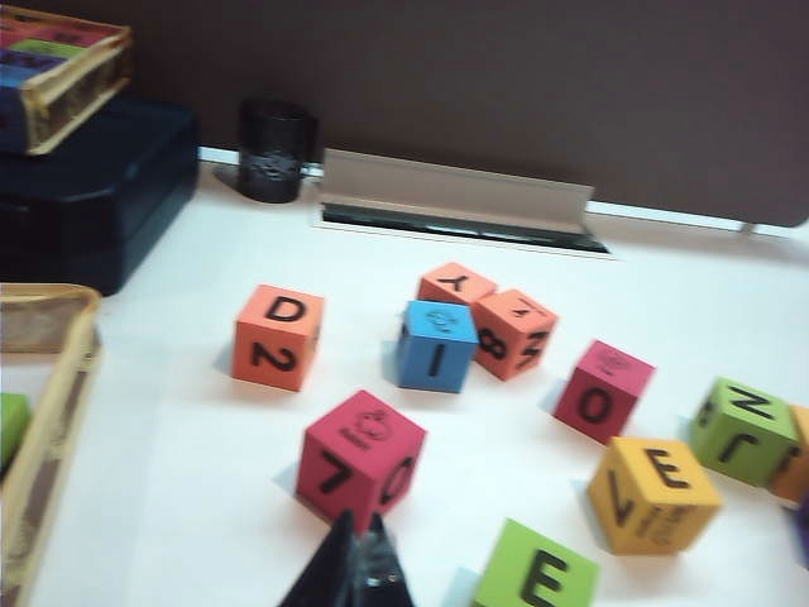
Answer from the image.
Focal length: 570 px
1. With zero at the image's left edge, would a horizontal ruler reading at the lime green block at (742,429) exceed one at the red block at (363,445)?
Yes
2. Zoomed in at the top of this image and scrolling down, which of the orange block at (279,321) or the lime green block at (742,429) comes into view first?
The orange block
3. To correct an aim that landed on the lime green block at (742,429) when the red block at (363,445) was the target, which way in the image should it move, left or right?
Left
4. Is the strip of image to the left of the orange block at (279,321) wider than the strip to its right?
No
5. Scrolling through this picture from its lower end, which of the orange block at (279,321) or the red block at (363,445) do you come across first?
The red block
